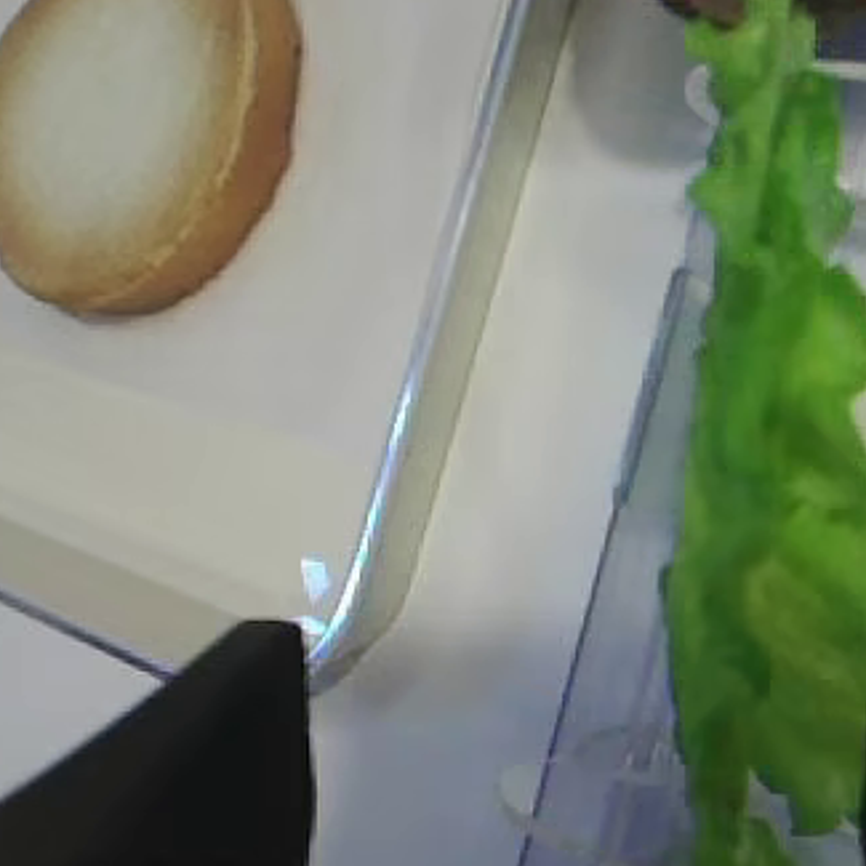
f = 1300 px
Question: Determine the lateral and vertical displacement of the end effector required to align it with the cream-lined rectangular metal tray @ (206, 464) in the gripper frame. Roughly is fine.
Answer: It's 3 inches left and 2 inches down.

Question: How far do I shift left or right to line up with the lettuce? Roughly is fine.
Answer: 1 inch right or so.

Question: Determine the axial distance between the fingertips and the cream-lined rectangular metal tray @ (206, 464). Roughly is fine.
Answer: 7 inches along the approach axis.

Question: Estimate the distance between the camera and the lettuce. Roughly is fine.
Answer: Maybe 6 inches.

